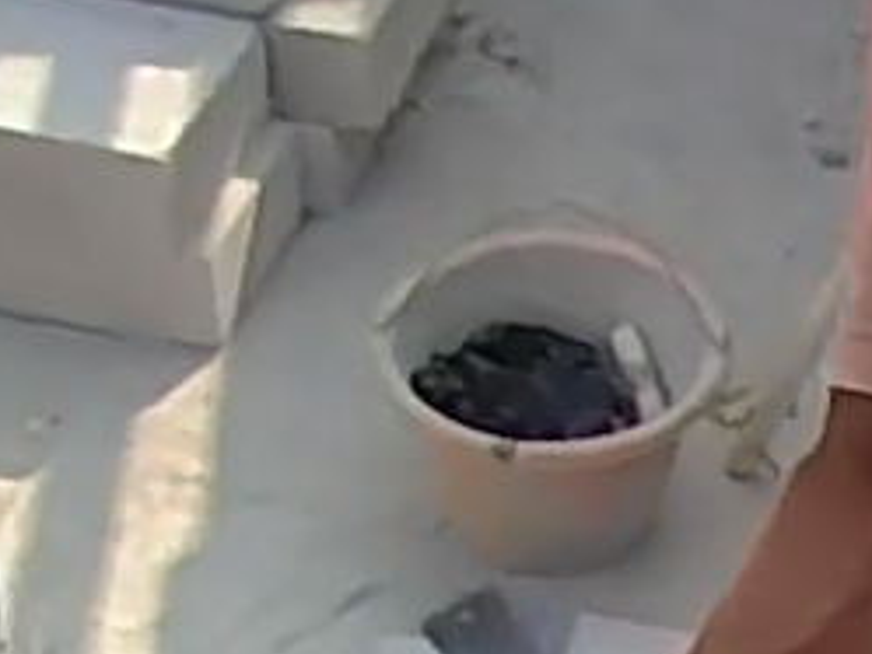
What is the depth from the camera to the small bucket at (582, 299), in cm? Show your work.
Edge pixels: (555, 218), (555, 575)
Physical size parallel to the image plane ≈ 25.4 cm
Size in the image = 575 − 218 = 357 px
Focal length ≈ 2190 px
Distance from the camera = focal length × physical size / size in the image = 2190 × 25.4 / 357 = 155.8 cm
